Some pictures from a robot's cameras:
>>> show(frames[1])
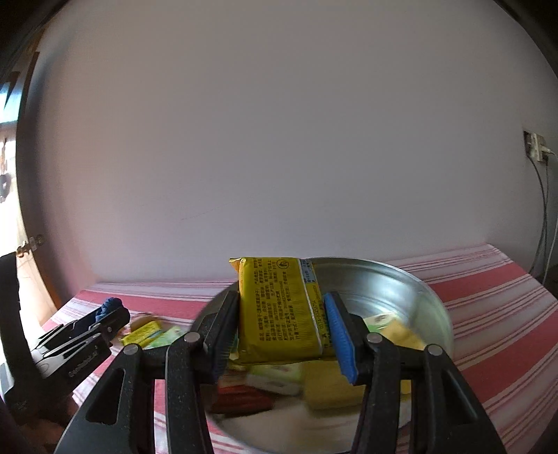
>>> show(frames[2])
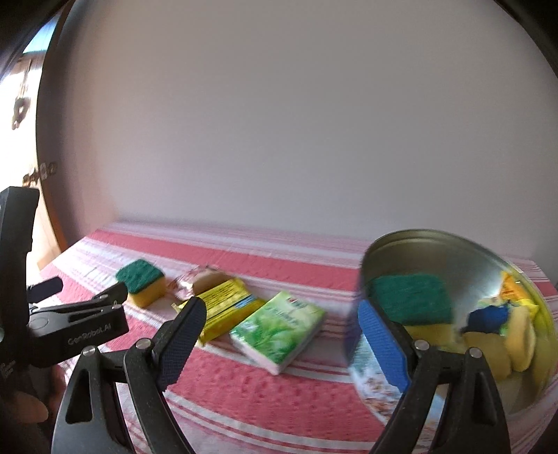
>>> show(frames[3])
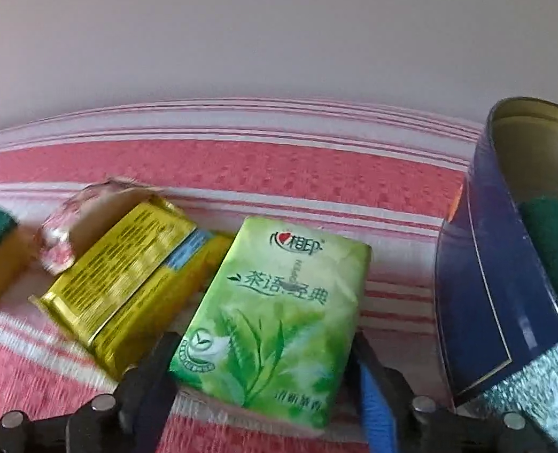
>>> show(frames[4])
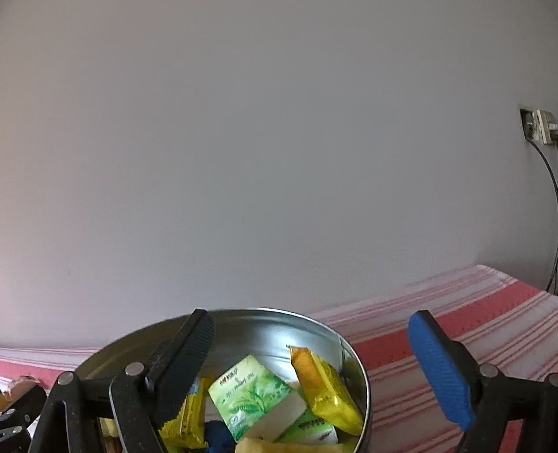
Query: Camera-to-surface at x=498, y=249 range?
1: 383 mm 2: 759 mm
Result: 1
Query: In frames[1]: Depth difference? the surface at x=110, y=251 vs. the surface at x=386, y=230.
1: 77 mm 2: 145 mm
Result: 1
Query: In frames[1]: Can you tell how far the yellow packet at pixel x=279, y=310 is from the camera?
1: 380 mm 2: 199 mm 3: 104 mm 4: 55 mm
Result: 3
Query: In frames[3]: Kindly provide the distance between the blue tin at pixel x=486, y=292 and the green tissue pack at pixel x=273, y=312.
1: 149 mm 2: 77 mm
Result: 2
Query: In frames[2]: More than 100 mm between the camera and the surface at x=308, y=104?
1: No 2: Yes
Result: 2
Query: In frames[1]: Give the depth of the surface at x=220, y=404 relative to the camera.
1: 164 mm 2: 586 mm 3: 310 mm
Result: 1
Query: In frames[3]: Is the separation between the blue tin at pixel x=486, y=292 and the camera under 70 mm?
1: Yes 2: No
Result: 2
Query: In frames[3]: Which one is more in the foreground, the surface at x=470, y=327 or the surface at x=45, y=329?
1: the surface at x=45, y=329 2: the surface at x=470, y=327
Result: 2
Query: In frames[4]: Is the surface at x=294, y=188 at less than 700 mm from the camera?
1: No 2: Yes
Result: 2
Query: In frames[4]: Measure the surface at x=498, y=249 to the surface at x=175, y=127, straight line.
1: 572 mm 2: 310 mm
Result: 1
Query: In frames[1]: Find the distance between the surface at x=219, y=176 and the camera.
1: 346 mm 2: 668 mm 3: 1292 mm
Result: 1
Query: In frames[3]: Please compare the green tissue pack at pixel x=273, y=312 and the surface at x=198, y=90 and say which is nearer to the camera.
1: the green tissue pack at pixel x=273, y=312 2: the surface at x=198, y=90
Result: 1
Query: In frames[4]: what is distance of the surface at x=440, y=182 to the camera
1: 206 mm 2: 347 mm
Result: 2
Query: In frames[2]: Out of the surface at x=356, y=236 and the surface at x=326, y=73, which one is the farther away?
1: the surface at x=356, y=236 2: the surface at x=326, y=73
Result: 1
